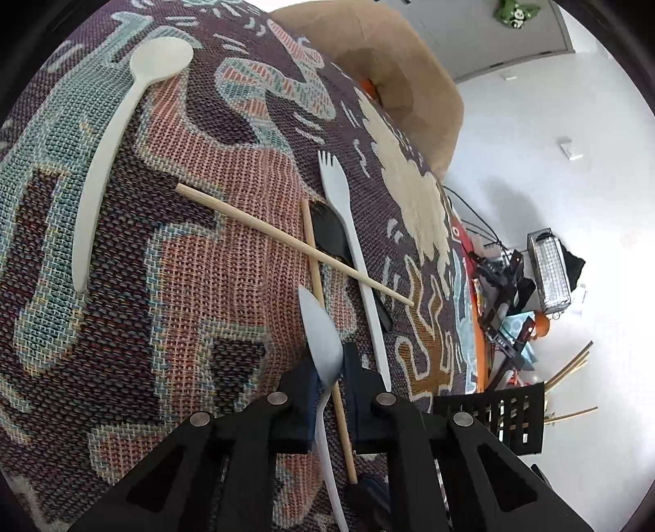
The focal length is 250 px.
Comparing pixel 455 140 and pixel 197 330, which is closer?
pixel 197 330

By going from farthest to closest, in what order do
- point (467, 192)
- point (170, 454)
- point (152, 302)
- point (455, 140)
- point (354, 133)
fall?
point (467, 192) > point (455, 140) > point (354, 133) > point (152, 302) > point (170, 454)

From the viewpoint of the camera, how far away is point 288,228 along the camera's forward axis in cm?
12.9

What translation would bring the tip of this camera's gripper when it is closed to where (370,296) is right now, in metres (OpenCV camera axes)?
(0.027, -0.027, 0.032)

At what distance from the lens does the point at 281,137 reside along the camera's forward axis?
138 millimetres

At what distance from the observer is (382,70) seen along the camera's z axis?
399mm

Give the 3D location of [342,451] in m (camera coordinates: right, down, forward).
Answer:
(0.008, 0.096, 0.123)

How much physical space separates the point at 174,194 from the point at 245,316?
0.198ft

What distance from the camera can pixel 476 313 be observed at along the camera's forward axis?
0.499 meters

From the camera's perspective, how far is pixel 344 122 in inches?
8.30

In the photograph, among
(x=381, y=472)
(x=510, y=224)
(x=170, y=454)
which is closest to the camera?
(x=170, y=454)

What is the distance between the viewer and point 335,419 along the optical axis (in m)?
0.125

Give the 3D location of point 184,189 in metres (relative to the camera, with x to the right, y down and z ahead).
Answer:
(-0.059, -0.039, 0.086)

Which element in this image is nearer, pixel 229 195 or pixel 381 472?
pixel 229 195

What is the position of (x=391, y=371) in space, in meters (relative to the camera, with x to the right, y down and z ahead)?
(0.046, 0.064, 0.176)

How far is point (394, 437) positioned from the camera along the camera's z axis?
6.2 centimetres

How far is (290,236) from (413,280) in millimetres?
153

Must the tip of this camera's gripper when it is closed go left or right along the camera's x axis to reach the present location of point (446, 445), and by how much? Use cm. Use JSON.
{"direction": "right", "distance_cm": 3.7}

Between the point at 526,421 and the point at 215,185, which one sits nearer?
the point at 215,185

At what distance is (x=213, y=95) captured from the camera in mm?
105

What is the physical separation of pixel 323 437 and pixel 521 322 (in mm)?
661

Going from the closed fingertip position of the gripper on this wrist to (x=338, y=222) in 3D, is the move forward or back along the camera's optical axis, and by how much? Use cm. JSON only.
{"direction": "forward", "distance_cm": 3.0}

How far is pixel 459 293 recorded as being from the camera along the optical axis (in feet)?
1.224

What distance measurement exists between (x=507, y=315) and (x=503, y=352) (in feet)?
0.546

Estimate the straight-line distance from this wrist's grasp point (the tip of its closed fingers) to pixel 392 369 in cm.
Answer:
7.3

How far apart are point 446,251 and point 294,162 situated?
30.0cm

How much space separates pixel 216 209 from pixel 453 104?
2.085 feet
